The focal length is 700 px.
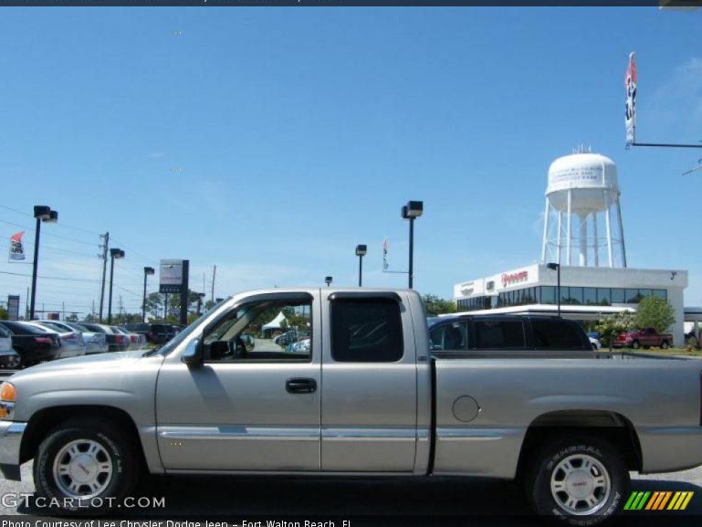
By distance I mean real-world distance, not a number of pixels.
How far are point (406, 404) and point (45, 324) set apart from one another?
71.9 ft

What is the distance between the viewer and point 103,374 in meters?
5.66

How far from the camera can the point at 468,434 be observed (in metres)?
5.51

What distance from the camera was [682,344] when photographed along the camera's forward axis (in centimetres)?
6353

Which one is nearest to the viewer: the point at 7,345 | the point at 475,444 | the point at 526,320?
the point at 475,444

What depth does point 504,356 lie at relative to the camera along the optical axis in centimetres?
717

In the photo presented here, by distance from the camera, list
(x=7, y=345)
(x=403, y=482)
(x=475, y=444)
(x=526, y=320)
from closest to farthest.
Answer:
(x=475, y=444), (x=403, y=482), (x=526, y=320), (x=7, y=345)

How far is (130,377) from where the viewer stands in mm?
5639

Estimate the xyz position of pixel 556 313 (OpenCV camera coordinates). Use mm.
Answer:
(16048, 3923, 54904)

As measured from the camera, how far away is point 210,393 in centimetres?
557

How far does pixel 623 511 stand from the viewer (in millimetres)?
6033

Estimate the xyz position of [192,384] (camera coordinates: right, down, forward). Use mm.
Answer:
(-1261, 964, 5591)

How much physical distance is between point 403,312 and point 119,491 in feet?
8.78

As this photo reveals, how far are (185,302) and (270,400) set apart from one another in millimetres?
39000

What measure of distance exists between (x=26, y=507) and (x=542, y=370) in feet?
14.5

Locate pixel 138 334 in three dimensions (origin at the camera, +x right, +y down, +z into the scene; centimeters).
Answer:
(-941, 315, 3115)

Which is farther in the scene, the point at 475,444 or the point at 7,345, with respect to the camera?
the point at 7,345

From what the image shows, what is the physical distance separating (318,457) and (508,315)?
760cm

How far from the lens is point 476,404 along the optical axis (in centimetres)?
552

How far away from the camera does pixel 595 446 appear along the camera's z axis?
5610 millimetres

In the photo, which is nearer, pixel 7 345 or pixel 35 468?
pixel 35 468

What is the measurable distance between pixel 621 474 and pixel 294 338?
9.37 feet

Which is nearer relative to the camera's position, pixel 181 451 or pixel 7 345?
pixel 181 451
